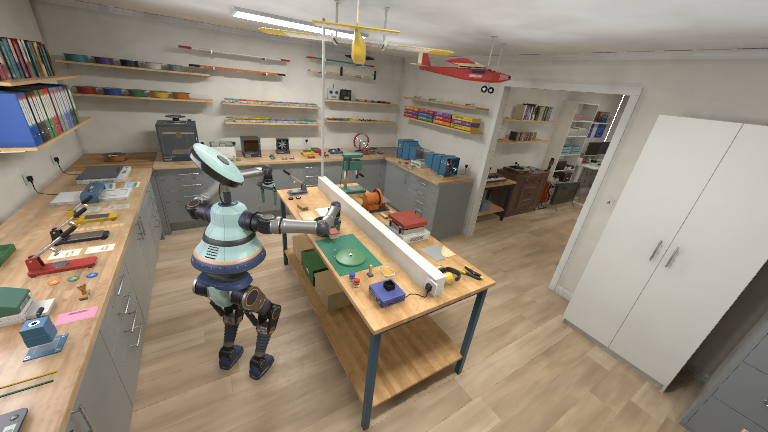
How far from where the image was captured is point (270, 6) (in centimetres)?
216.6

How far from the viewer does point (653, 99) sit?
2.327 meters

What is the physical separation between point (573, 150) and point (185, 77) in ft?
21.698

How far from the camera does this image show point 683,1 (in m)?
1.231

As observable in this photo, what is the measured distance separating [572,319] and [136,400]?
11.336 ft

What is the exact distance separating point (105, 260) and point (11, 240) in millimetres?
657

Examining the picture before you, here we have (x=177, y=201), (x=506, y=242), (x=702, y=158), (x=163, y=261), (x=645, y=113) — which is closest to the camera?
(x=702, y=158)

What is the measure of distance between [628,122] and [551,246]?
2221 millimetres

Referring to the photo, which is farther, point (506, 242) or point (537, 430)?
point (506, 242)

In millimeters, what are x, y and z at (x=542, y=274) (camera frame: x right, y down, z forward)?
(1981, 731, 3543)

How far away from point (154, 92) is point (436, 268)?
3.781 meters

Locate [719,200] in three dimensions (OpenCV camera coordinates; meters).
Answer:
(2.125, -0.098, 1.795)

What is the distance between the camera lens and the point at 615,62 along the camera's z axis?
8.204 feet

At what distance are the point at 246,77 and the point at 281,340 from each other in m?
3.417

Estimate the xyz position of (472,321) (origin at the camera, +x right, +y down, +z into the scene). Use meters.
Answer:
(0.608, 0.725, 1.948)

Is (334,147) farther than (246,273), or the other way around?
(334,147)

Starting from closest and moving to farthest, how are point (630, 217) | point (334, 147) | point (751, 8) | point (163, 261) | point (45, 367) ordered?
point (45, 367), point (751, 8), point (630, 217), point (163, 261), point (334, 147)

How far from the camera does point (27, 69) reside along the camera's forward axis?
6.547ft

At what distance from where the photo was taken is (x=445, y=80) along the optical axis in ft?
13.791

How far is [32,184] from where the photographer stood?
2.230m

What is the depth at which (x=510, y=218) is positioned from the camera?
5.097m

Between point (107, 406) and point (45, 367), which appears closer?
point (45, 367)

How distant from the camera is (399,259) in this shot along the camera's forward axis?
6.022 ft
